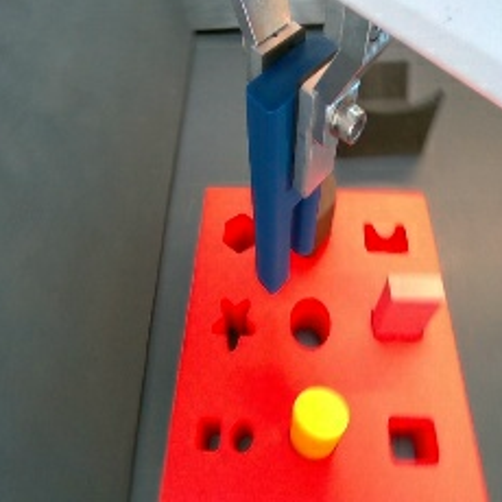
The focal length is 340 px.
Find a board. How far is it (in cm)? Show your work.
Position in the image: (354, 383)
Endpoints: (184, 343), (455, 343)
Span in the image = 455 − 184 = 271 px
Actual span ≈ 22.9 cm
Distance = focal length × actual span / span in the image = 340 × 22.9 / 271 = 28.7 cm
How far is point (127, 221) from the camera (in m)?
0.36
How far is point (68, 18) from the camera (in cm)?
38.0
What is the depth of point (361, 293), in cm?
30.8
